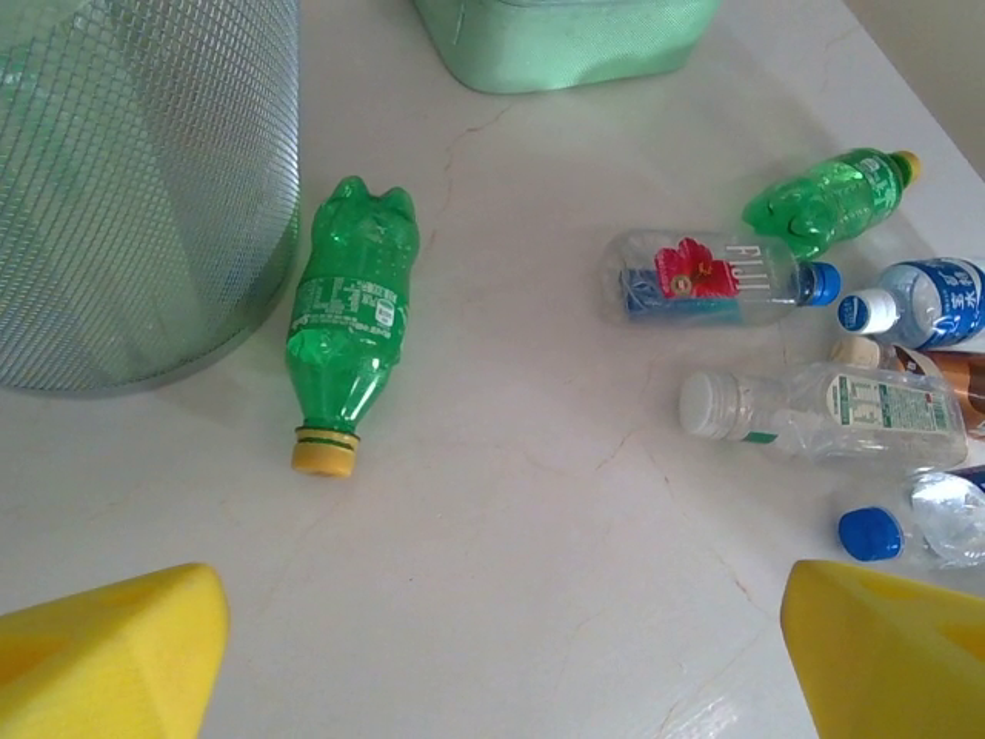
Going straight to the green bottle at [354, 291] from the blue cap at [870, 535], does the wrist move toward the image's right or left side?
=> Left
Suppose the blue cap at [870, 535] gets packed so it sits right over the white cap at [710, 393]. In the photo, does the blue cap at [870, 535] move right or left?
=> Left
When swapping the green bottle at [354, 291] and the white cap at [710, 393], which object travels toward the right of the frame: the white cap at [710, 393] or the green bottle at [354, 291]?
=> The green bottle
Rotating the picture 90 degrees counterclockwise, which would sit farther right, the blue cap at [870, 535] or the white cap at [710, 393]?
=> The blue cap
